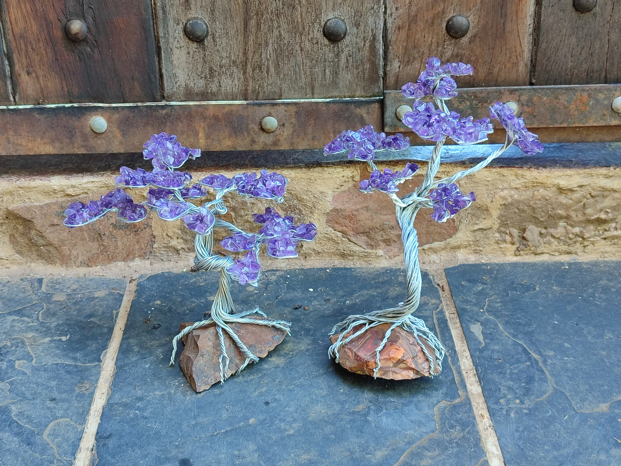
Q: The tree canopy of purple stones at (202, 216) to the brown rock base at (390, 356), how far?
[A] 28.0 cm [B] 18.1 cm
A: [B]
